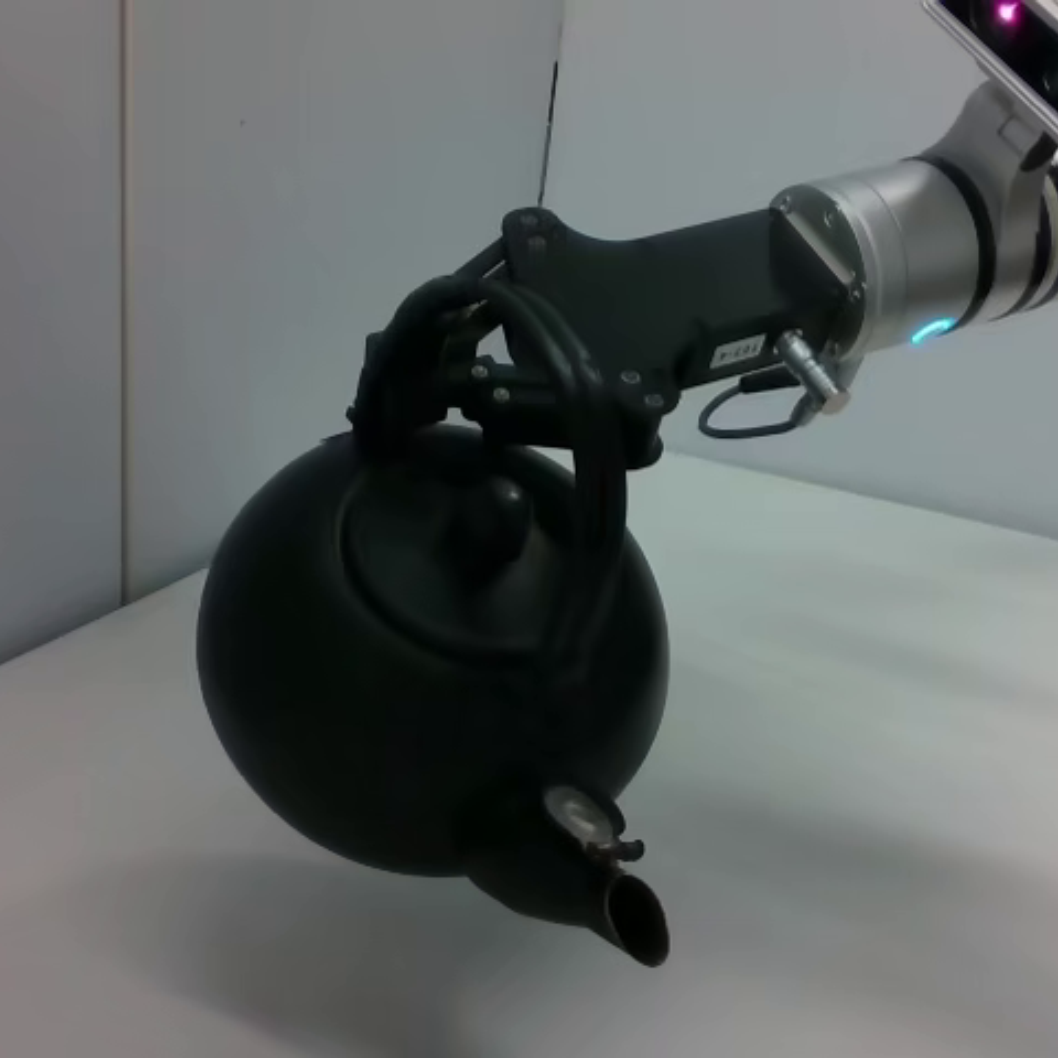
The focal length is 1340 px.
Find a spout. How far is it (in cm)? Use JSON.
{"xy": [547, 860], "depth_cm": 29.1}
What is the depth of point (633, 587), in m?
0.328
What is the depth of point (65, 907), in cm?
41.1
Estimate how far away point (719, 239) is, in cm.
37.5
